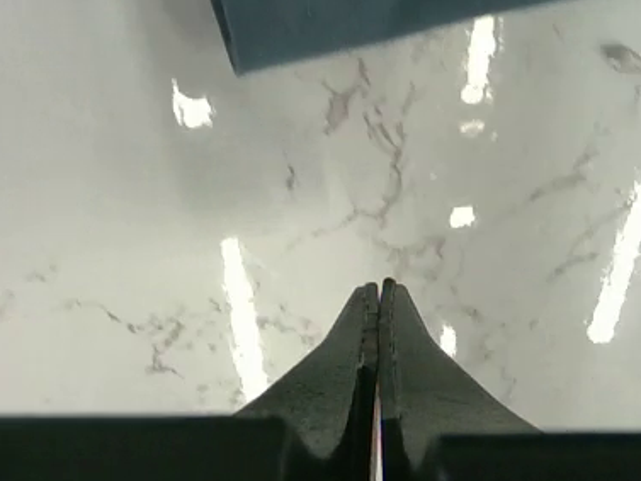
- the spot at pixel (407, 274) depth (from camera) (cm): 19
- direct distance the spot at pixel (463, 218)–the spot at pixel (116, 408) (cm): 12
- viewer distance to the spot at pixel (599, 373) (cm): 24
- farther from lens, the spot at pixel (463, 218) or the spot at pixel (182, 107): spot at pixel (463, 218)
- the spot at pixel (218, 369) depth from viewpoint (cm): 21
- farther from viewpoint the spot at pixel (179, 294) vs the spot at pixel (116, 408): spot at pixel (116, 408)
- Distance (the spot at pixel (407, 274), the spot at pixel (182, 107)) (cm): 8
